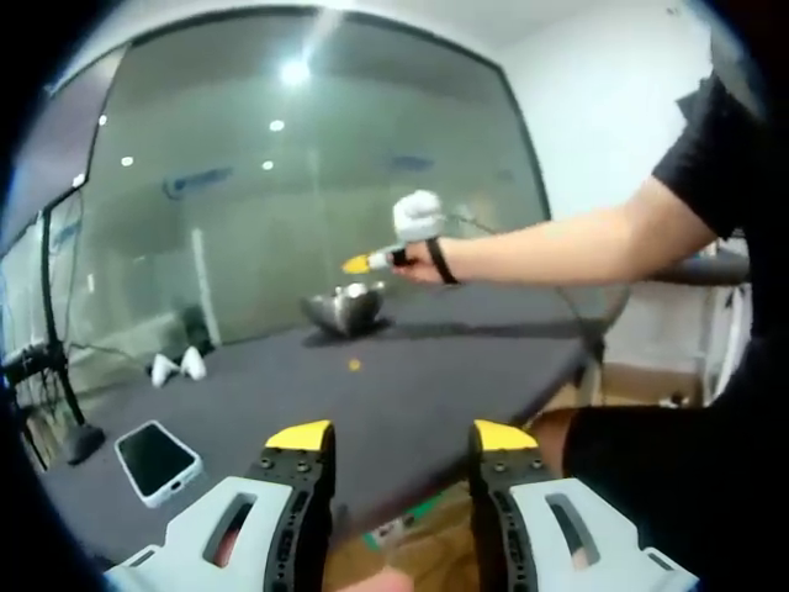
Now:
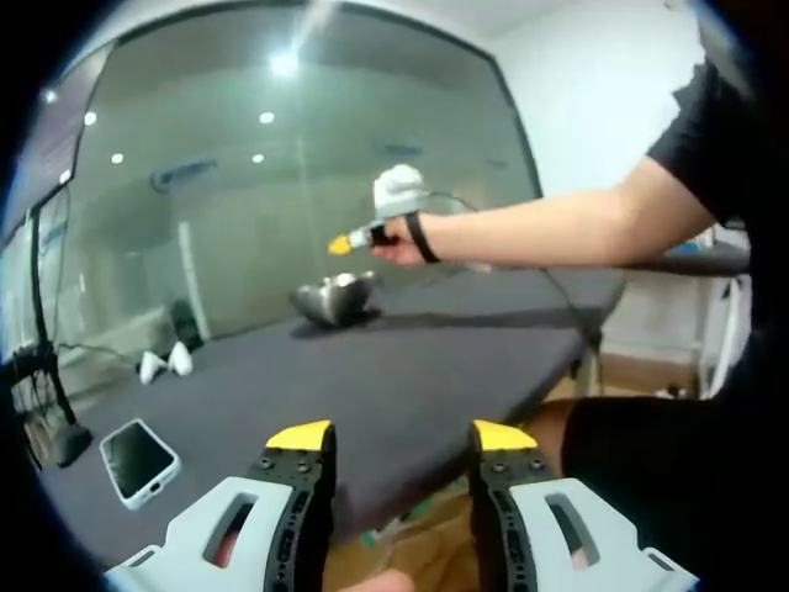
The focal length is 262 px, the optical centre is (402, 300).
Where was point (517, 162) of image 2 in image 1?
[525, 172]
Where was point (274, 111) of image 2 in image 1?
[283, 119]
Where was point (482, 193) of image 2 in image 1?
[491, 206]
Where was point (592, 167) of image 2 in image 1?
[599, 176]
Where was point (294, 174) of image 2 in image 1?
[305, 183]
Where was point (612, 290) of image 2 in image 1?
[615, 300]
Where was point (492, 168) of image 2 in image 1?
[500, 179]
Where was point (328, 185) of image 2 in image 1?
[339, 196]
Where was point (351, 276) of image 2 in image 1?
[363, 287]
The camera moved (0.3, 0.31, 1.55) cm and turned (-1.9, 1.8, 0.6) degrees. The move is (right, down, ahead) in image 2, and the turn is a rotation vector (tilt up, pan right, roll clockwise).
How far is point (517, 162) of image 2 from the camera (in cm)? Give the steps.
Same point in image 1: (525, 172)
Lens distortion: too large to triangulate
Estimated depth ≈ 135.4 cm
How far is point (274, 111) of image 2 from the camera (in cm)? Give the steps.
Same point in image 1: (283, 119)
Lens distortion: too large to triangulate
Estimated depth ≈ 65.2 cm
